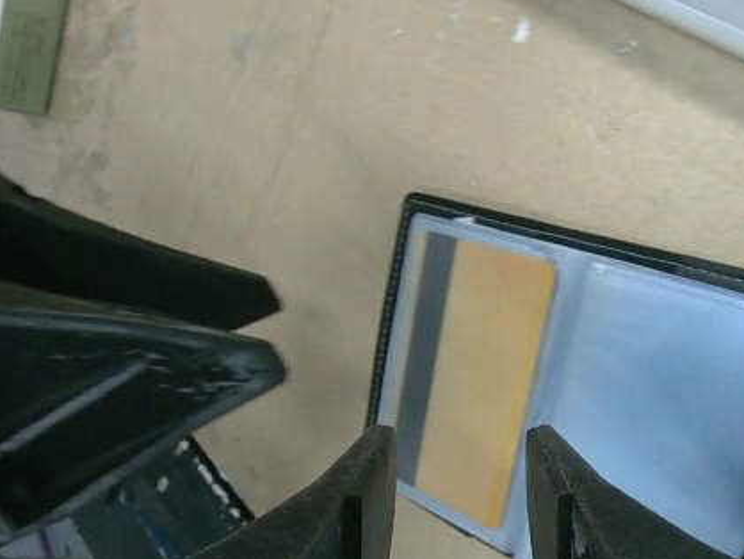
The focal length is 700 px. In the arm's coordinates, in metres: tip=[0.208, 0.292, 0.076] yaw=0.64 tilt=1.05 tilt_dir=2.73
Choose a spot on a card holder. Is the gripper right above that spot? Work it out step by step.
Card holder: at (732, 396)
Where the gripper would land: (595, 416)
Gap right in the image ≈ 0.038 m
Gap up in the image ≈ 0.008 m
Image right, in the arm's axes = (cos(yaw), sin(yaw)) = (cos(0.64), sin(0.64)) = (0.802, 0.597)
Image up, in the arm's axes = (-sin(yaw), cos(yaw)) = (-0.597, 0.802)
Move = gap right × image right + gap up × image up = 0.038 × (0.802, 0.597) + 0.008 × (-0.597, 0.802) = (0.026, 0.029) m
New position = tip + move = (0.208, 0.292) + (0.026, 0.029) = (0.234, 0.321) m
Distance to move = √(0.026² + 0.029²) = 0.039 m
Lined up (within 0.02 m)? 0.039 ≥ 0.02, so no
